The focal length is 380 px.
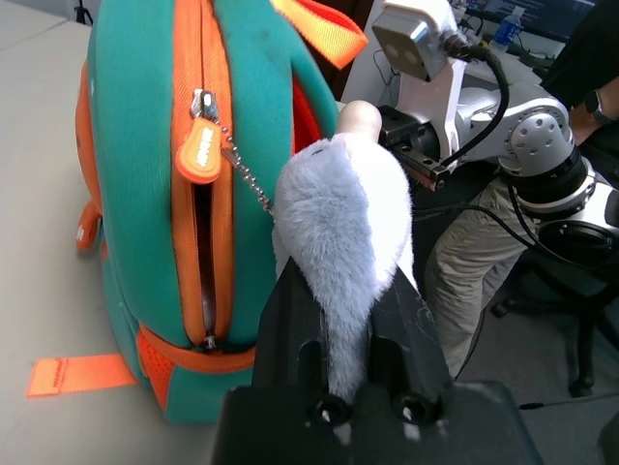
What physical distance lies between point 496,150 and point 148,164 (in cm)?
27.7

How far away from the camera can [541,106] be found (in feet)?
0.967

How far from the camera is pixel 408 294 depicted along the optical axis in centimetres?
9.2

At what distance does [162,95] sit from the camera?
0.138m

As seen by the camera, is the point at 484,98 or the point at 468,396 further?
the point at 484,98

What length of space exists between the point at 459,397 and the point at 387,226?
0.150 ft

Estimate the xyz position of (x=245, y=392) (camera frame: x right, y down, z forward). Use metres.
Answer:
(-0.012, 0.028, 0.067)

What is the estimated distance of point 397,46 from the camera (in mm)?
239

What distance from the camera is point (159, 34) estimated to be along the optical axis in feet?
0.457

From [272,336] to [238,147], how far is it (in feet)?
0.286

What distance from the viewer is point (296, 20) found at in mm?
186

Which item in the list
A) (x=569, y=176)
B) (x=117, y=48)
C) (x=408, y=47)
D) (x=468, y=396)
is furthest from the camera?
(x=569, y=176)

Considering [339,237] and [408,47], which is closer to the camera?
[339,237]

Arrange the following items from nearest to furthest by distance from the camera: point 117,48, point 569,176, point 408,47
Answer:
point 117,48, point 408,47, point 569,176

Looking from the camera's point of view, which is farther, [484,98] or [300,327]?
[484,98]

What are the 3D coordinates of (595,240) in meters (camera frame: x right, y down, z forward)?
(0.254, 0.006, 0.342)

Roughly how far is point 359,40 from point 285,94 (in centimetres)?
7.3

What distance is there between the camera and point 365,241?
0.094 metres

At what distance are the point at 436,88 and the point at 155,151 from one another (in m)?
0.196

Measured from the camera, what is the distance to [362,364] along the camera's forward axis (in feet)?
0.283

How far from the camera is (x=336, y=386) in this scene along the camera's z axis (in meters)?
0.085

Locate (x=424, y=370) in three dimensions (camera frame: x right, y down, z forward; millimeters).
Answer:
(21, 26, 72)

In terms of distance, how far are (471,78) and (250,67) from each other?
1.592m
